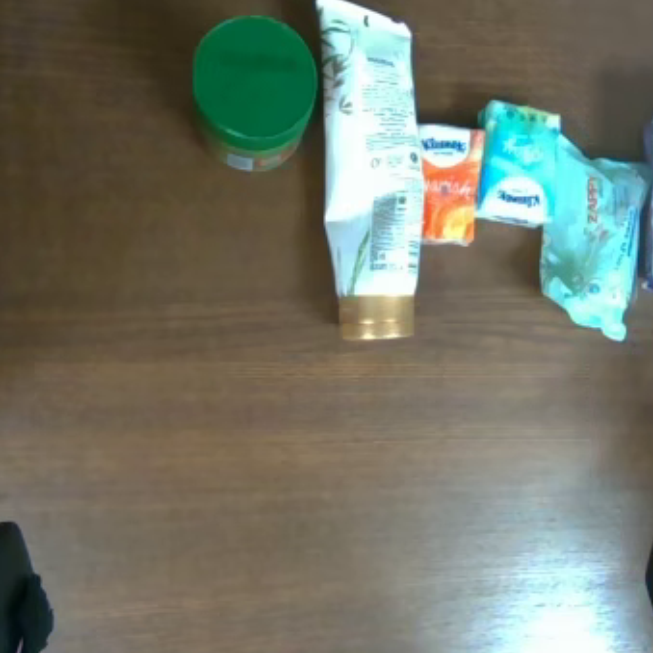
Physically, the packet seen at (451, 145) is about 7.6 centimeters in length.
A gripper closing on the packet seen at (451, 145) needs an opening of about 3.5 centimeters.
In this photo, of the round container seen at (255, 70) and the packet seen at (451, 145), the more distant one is the packet.
